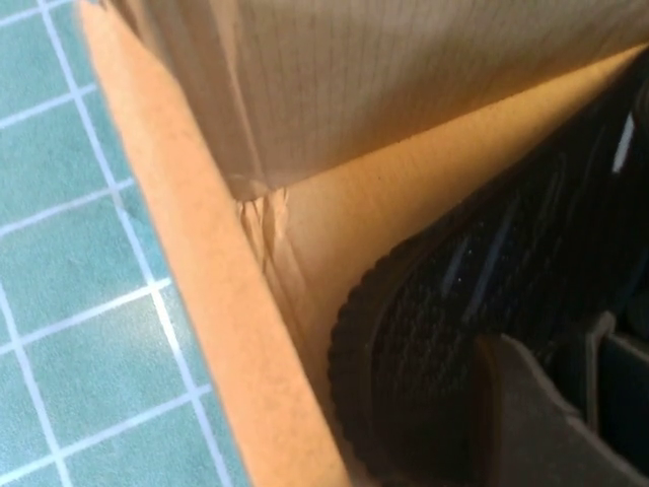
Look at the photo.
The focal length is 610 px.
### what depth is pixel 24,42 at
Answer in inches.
10.0

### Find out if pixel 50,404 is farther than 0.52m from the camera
no

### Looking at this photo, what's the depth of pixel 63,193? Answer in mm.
238

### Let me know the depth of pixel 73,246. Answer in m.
0.233

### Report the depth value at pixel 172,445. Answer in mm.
214

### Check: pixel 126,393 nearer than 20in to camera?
yes

